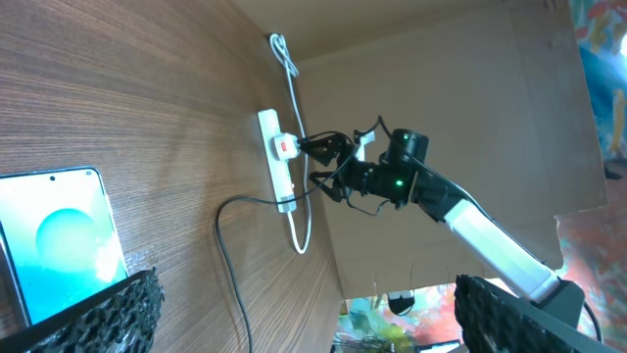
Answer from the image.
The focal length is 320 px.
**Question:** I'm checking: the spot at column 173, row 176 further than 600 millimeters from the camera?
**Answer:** No

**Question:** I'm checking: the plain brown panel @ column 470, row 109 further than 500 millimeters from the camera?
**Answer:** Yes

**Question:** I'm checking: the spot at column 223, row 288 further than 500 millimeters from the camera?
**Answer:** No

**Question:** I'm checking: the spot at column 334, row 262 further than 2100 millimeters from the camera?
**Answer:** No

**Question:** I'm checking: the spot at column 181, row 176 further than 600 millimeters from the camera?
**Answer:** No

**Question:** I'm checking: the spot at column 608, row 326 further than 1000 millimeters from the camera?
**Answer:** Yes

